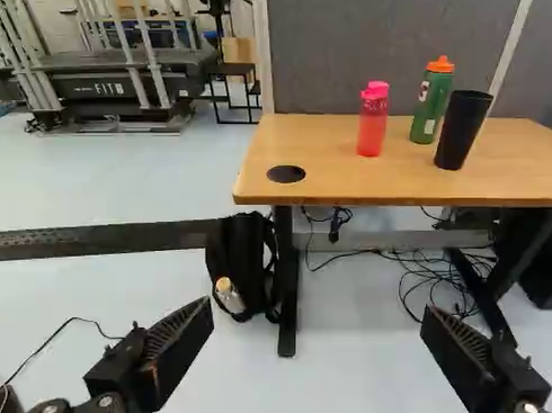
Is the x-value of the black tumbler larger than that of the red bottle at pixel (373, 123) in the image? yes
Which direction, right or left, must x grow across the image so that the black tumbler gets a larger x than the red bottle at pixel (373, 123)? right
If the robot turned its wrist camera as little as possible so that the orange cap at pixel (441, 65) just slipped out of view, would it turn left or right? left
If you swept your eyes up from the bottom edge of the picture, which of the black tumbler or the orange cap at pixel (441, 65) would you come to first? the black tumbler
